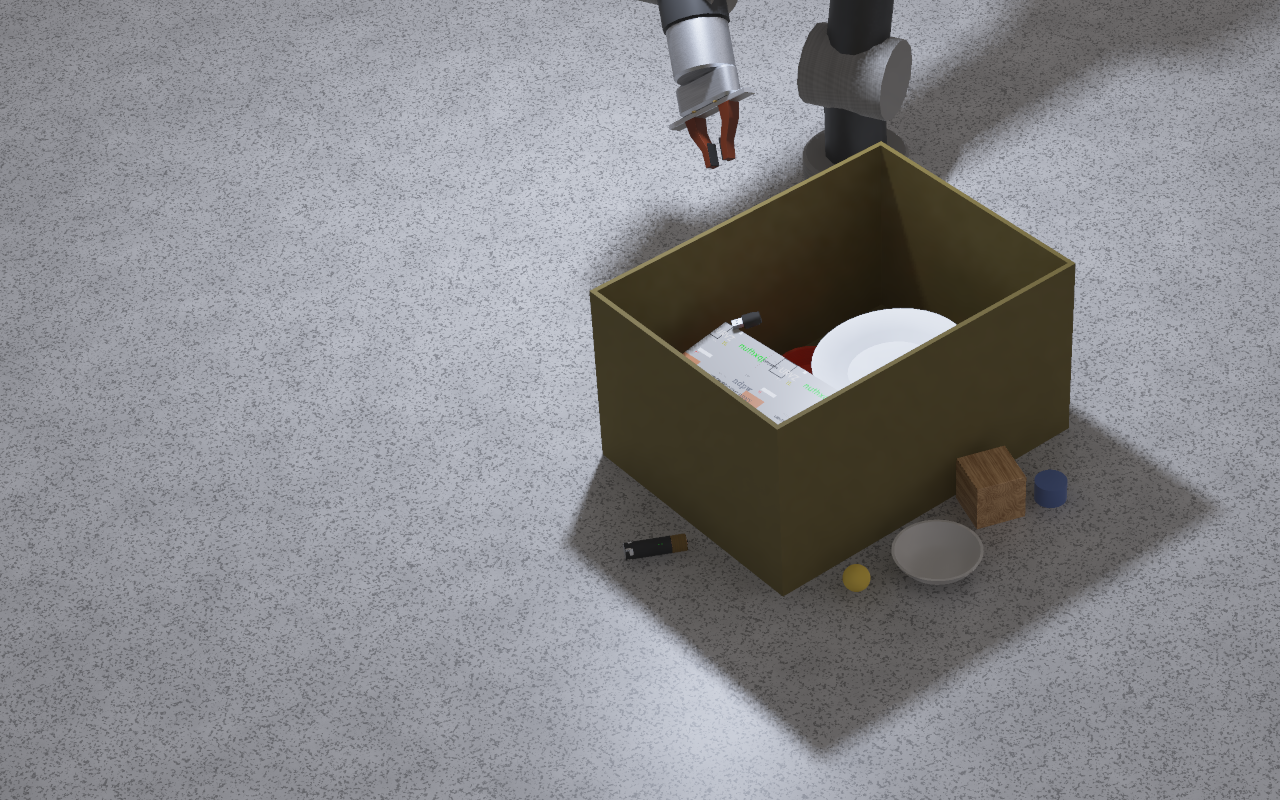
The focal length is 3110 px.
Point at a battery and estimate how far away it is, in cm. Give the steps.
Pixel: (655, 546)
Endpoints: (624, 551), (687, 541)
Size in the image = √((687 − 624)² + (551 − 541)²) = 64 px
True size ≈ 6.6 cm
Depth = focal length × true size ÷ size in the image = 3110 × 6.6 ÷ 64 = 320.7 cm
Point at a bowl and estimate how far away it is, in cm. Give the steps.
Pixel: (937, 551)
Endpoints: (892, 552), (983, 552)
Size in the image = 983 − 892 = 91 px
True size ≈ 9.2 cm
Depth = focal length × true size ÷ size in the image = 3110 × 9.2 ÷ 91 = 314.4 cm
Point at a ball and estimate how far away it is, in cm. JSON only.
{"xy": [856, 577], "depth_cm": 313.3}
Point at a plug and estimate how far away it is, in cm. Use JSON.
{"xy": [747, 321], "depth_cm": 327.6}
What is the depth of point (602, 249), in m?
3.63
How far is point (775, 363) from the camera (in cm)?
323.2
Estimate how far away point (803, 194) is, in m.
3.34
